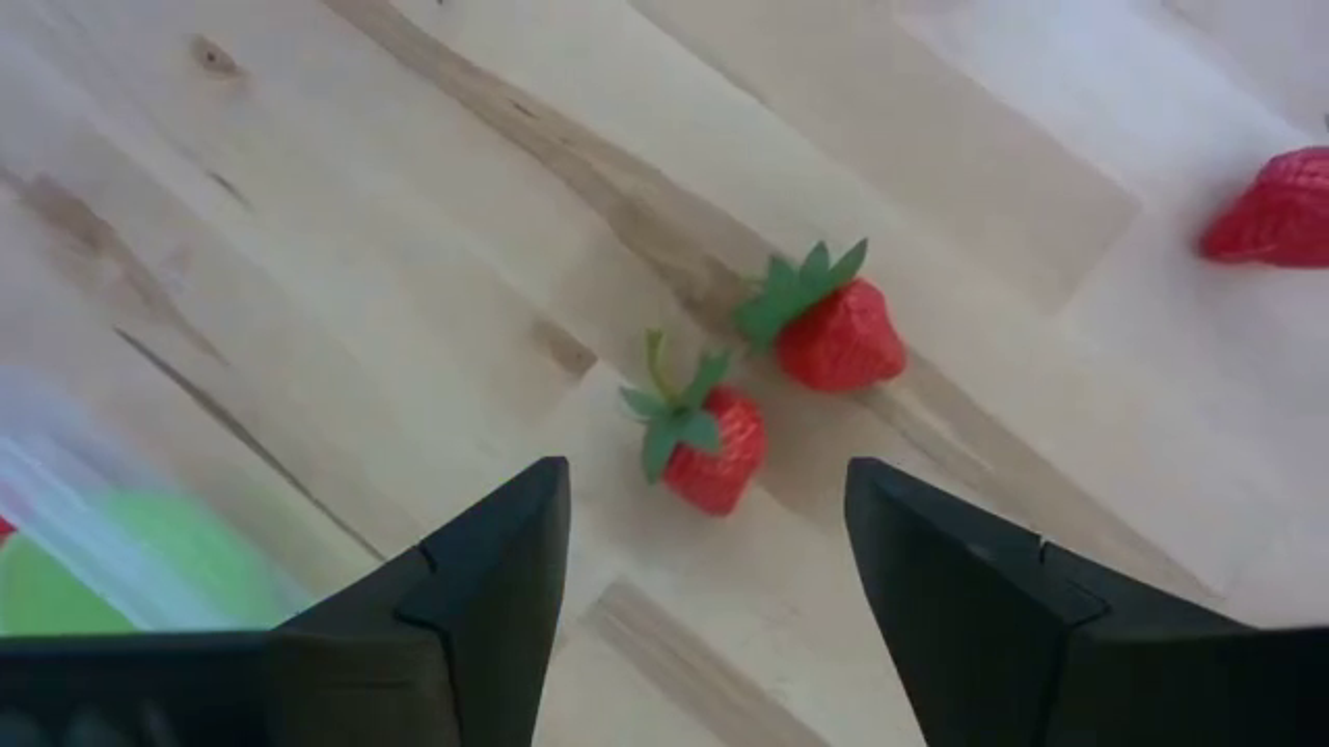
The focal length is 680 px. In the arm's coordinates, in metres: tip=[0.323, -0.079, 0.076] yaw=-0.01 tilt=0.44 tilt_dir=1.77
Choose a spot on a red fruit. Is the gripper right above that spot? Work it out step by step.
Red fruit: at (1271, 229)
Going straight down, the gripper lands at: (727, 461)
Error right in the image ≈ 0.140 m
Error up in the image ≈ 0.059 m
Image right, in the arm's axes = (cos(yaw), sin(yaw)) = (cos(-0.01), sin(-0.01)) = (1.000, -0.010)
Image up, in the arm's axes = (-sin(yaw), cos(yaw)) = (0.010, 1.000)
Move = error right × image right + error up × image up = 0.140 × (1.000, -0.010) + 0.059 × (0.010, 1.000) = (0.141, 0.058) m
Goal = tip + move = (0.323, -0.079) + (0.141, 0.058) = (0.464, -0.021) m
Length of the move = √(0.141² + 0.058²) = 0.152 m
Lined up (within 0.02 m)? 0.152 ≥ 0.02, so no
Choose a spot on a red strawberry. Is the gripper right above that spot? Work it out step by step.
Red strawberry: at (819, 314)
Going straight down, the gripper lands at: (727, 461)
Error right in the image ≈ 0.023 m
Error up in the image ≈ 0.036 m
Image right, in the arm's axes = (cos(yaw), sin(yaw)) = (cos(-0.01), sin(-0.01)) = (1.000, -0.010)
Image up, in the arm's axes = (-sin(yaw), cos(yaw)) = (0.010, 1.000)
Move = error right × image right + error up × image up = 0.023 × (1.000, -0.010) + 0.036 × (0.010, 1.000) = (0.023, 0.036) m
Goal = tip + move = (0.323, -0.079) + (0.023, 0.036) = (0.346, -0.043) m
Length of the move = √(0.023² + 0.036²) = 0.043 m
Lined up (within 0.02 m)? 0.043 ≥ 0.02, so no
